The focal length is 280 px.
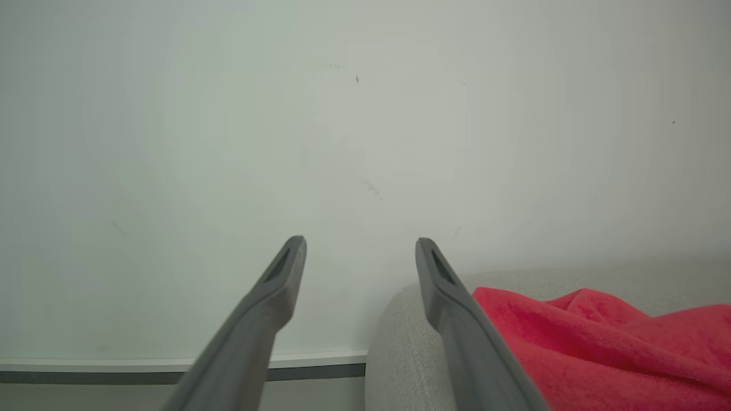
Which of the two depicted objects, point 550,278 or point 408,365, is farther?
point 550,278

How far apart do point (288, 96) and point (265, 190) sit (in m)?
0.148

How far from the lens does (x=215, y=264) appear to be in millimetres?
494

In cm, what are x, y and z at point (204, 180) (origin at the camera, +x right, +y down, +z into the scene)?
(-25.0, -7.4, 43.7)

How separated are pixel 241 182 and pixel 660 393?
487 mm

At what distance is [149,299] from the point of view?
0.510 metres

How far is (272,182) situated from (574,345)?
16.52 inches

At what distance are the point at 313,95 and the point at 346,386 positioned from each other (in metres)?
0.575

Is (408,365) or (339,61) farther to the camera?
(339,61)

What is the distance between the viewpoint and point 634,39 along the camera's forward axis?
394 millimetres

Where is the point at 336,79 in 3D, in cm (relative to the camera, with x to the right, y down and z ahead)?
(-3.9, -21.1, 39.7)

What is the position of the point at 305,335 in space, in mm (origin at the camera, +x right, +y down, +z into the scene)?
(-119, 225, 573)

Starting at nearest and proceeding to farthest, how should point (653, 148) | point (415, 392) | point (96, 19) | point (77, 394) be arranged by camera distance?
1. point (415, 392)
2. point (96, 19)
3. point (653, 148)
4. point (77, 394)

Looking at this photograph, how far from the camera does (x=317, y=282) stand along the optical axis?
0.524 metres

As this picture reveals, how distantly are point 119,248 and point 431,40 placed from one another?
0.603 m

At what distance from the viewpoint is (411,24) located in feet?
1.237

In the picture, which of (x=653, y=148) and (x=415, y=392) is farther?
(x=653, y=148)

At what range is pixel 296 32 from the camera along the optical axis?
0.372 metres

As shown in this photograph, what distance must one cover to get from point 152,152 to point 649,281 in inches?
28.66

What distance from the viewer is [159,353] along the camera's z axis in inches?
22.06

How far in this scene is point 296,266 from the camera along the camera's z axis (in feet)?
0.303

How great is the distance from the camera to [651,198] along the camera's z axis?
503 mm

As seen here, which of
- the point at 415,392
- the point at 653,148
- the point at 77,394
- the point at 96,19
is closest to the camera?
the point at 415,392
